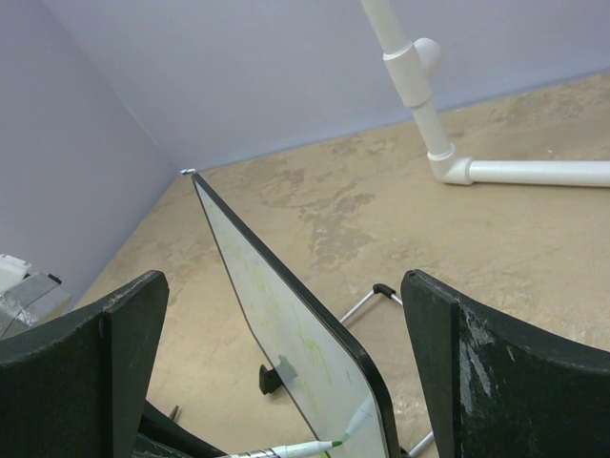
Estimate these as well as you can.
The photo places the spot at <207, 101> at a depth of 88 centimetres.
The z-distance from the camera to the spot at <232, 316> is 56 centimetres.
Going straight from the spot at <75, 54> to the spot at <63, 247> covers 42 centimetres.
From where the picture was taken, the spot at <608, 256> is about 37 centimetres away.
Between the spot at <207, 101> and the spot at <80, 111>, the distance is 28 centimetres.
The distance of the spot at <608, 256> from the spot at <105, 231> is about 89 centimetres.
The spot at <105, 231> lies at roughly 90 centimetres from the camera.
